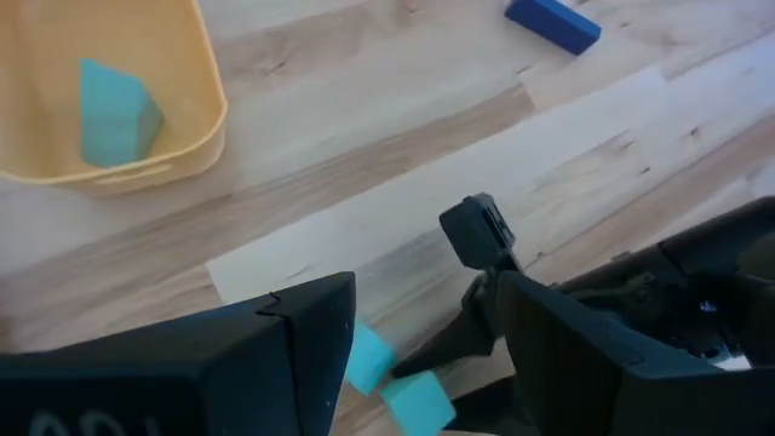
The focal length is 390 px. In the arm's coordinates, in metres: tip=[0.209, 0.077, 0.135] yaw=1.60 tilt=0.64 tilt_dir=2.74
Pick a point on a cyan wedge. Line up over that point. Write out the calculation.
Cyan wedge: pixel (115, 115)
Where the gripper would land: (340, 302)
Gap right in the image ≈ -0.126 m
Gap up in the image ≈ 0.094 m
Image right, in the arm's axes = (cos(yaw), sin(yaw)) = (cos(1.60), sin(1.60)) = (-0.029, 1.000)
Image up, in the arm's axes = (-sin(yaw), cos(yaw)) = (-1.000, -0.029)
Move = gap right × image right + gap up × image up = -0.126 × (-0.029, 1.000) + 0.094 × (-1.000, -0.029) = (-0.090, -0.129) m
Goal = tip + move = (0.209, 0.077) + (-0.090, -0.129) = (0.119, -0.052) m
Length of the move = √((-0.090)² + (-0.129)²) = 0.157 m
Already lined up (within 0.02 m)? 0.157 ≥ 0.02, so no
